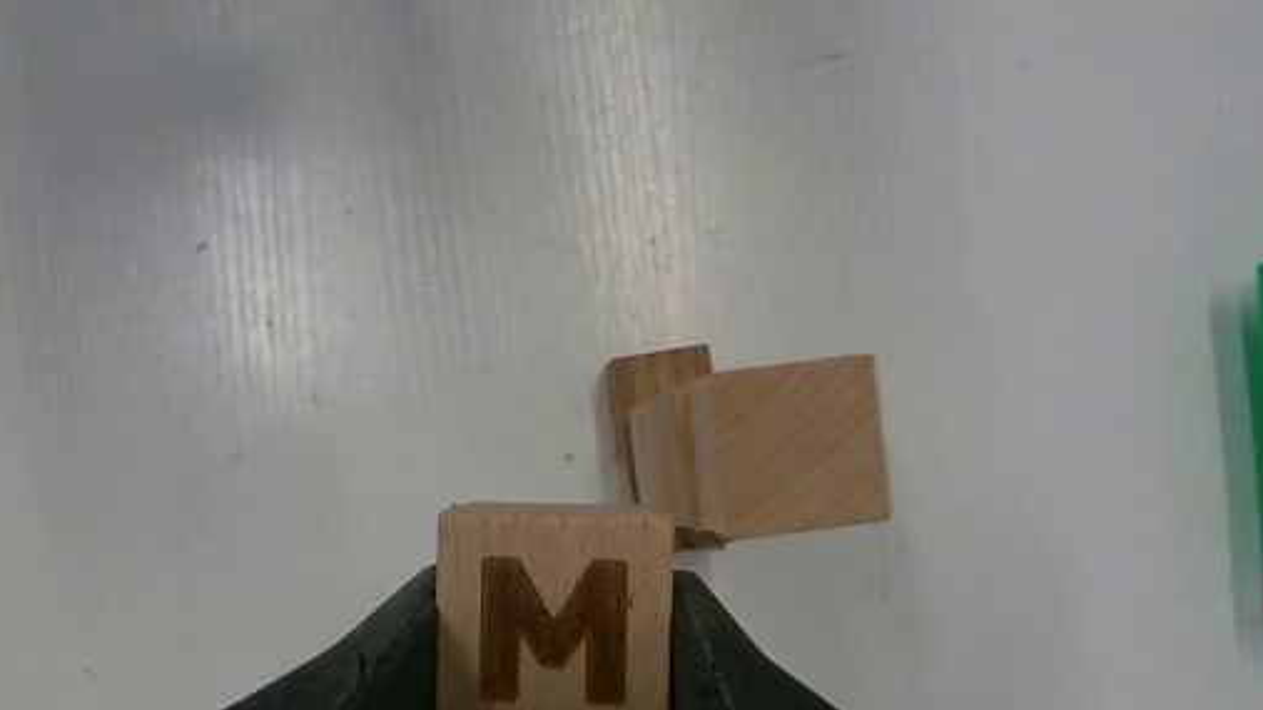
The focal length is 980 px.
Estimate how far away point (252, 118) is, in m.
0.325
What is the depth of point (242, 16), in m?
0.324
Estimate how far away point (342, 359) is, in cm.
32.9
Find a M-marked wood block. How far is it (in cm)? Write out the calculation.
Position in the image: (556, 596)
Edges: (439, 626), (668, 626)
Apparent size = 668 - 439 = 229 px
Actual size: about 2.9 cm
Distance from the camera = focal length * actual size / apparent size = 980 * 2.9 / 229 = 12.4 cm
